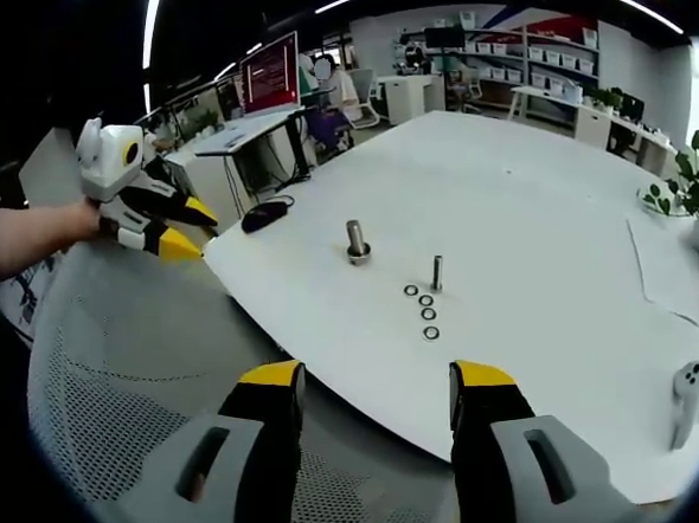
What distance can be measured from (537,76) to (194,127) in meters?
5.598

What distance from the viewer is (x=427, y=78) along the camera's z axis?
2.818m

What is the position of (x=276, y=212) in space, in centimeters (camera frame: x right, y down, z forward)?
(-15.7, -10.5, 51.7)

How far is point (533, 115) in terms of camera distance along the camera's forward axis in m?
2.980

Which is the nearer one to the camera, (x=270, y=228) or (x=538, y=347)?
(x=538, y=347)

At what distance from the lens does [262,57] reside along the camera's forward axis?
1.886 ft

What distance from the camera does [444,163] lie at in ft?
1.842

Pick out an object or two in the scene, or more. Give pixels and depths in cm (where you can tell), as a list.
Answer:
- thicker stud [357, 241]: 35.3 cm
- thinner stud [438, 275]: 29.0 cm
- white controller [694, 400]
- washers [425, 312]: 29.1 cm

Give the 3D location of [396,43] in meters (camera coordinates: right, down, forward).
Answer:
(0.835, -4.312, 3.469)

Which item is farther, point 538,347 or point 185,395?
point 185,395

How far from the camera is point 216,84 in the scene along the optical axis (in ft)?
12.179

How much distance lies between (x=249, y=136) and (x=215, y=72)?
17.896 feet

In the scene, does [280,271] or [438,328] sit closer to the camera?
[438,328]

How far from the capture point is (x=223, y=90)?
3.709 metres

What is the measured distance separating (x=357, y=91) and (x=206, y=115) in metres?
1.985

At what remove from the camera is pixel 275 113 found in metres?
0.657

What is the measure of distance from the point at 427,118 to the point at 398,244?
820mm

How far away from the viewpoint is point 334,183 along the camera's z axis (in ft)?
1.919
